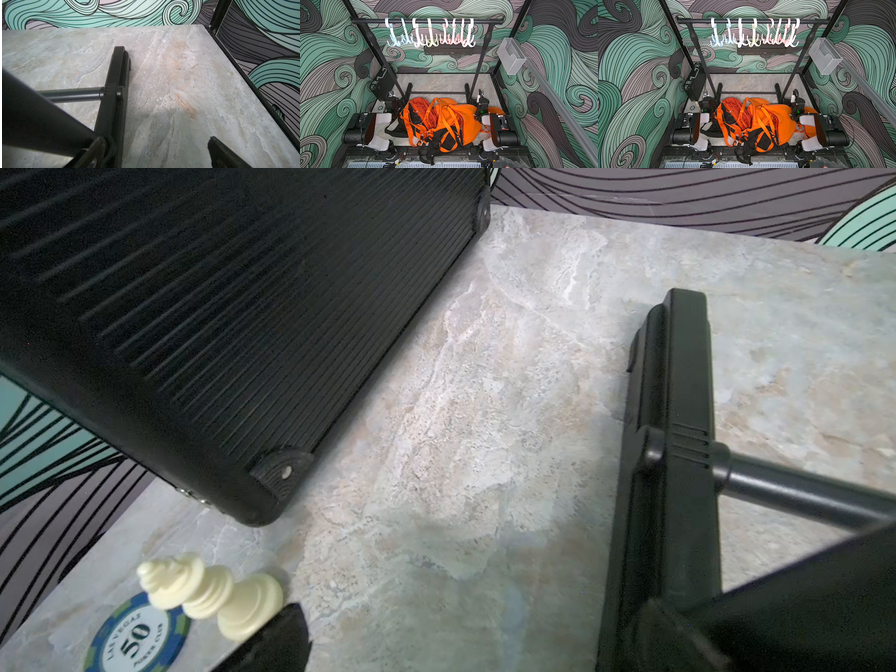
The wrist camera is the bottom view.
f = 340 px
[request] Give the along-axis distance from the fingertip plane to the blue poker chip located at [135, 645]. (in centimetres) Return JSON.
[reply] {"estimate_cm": 3.3}
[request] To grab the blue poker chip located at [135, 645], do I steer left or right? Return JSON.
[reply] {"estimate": "left"}
